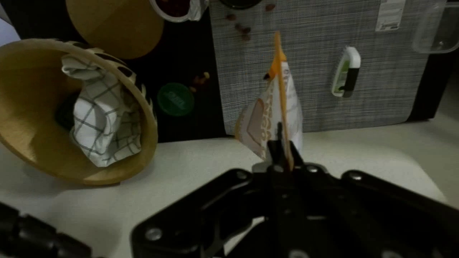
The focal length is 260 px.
[request] Give the 3D distance separating the bowl at (32, 118) and the packet at (264, 119).
[reply] 555 mm.
[request] Depth to the packet at (264, 119), please.
[reply] 181 mm.
[request] Can I get the width of the green lid at (175, 99)?
[reply] 88 mm.
[request] depth of the bowl at (32, 118)
[reply] 536 mm.
